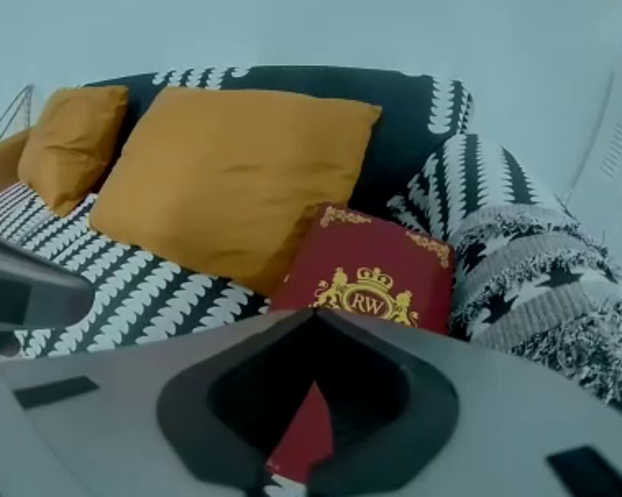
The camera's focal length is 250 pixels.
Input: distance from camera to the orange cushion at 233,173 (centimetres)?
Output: 34.5 cm.
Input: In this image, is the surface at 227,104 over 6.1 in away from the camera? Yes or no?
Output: Yes.
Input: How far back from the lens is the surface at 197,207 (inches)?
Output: 13.4 in.
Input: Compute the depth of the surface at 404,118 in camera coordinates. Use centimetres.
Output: 41.7 cm.
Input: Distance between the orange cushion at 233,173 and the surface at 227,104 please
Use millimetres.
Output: 158 mm.
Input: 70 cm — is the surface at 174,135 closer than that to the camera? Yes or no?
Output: Yes.
